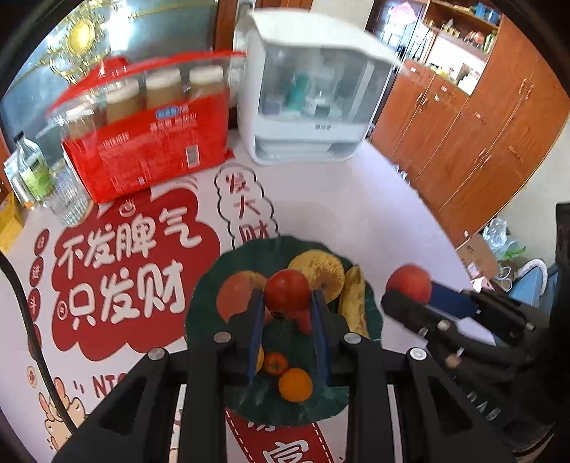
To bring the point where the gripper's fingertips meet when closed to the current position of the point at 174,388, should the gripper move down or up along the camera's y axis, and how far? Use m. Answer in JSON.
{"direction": "down", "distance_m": 0.020}

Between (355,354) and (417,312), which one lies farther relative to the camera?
(417,312)

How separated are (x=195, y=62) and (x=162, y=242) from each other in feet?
0.918

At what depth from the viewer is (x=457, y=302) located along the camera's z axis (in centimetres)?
11.2

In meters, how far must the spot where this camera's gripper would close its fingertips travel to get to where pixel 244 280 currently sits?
0.096

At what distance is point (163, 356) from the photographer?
64 millimetres

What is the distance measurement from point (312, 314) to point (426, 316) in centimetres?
6.3

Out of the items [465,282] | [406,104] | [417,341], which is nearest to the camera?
[417,341]

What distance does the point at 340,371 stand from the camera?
0.212 ft

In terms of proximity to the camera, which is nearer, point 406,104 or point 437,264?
point 437,264

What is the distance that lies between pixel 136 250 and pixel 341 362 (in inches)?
12.39

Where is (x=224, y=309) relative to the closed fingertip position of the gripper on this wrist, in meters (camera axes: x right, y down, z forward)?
(-0.060, 0.035, 0.081)

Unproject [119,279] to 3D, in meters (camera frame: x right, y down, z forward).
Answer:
(-0.233, 0.053, 0.244)

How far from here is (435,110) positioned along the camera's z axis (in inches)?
45.57

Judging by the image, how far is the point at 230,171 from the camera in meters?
0.386

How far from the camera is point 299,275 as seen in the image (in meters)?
0.117

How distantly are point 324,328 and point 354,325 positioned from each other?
0.174m

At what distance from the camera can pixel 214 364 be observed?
6.2 cm

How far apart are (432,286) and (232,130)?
0.505 metres

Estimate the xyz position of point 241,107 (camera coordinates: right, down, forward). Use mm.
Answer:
(-79, -249, 348)

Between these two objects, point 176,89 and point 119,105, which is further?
point 176,89

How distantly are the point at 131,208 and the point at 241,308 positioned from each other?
10.69 inches

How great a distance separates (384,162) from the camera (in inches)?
19.80

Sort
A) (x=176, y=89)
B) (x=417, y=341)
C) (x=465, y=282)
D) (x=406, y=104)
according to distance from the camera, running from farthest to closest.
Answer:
(x=406, y=104) > (x=465, y=282) > (x=417, y=341) > (x=176, y=89)

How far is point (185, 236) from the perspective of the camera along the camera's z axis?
0.300 m

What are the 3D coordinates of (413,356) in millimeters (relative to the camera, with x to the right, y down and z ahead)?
(47, 41, 61)

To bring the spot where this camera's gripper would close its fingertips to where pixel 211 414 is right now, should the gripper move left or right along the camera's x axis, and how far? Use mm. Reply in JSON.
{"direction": "left", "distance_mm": 19}
